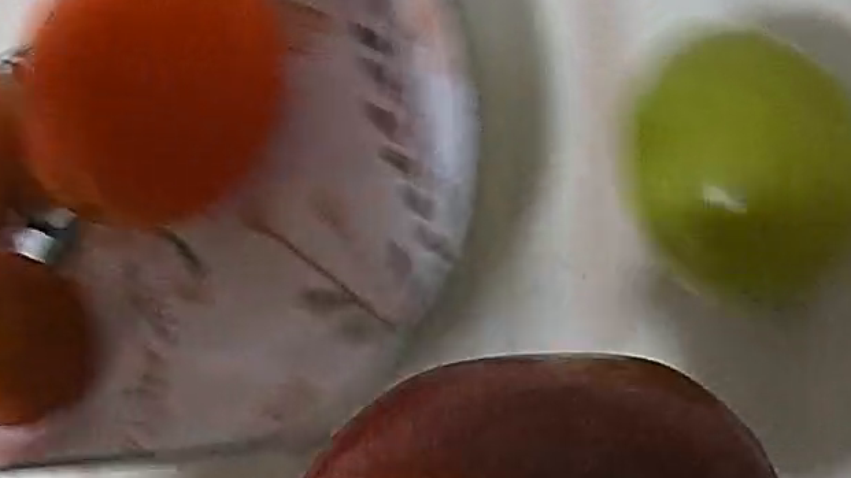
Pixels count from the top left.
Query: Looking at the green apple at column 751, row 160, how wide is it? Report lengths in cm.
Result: 5.4cm
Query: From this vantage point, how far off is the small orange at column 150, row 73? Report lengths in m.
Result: 0.185m
